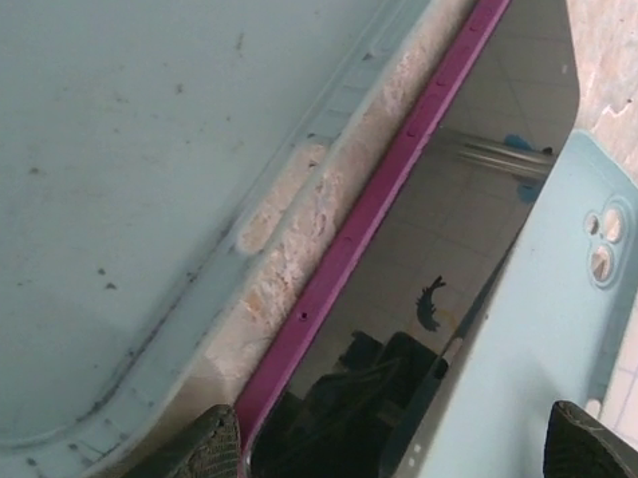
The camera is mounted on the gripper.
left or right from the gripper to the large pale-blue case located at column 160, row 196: left
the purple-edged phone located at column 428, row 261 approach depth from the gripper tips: 0.05 m
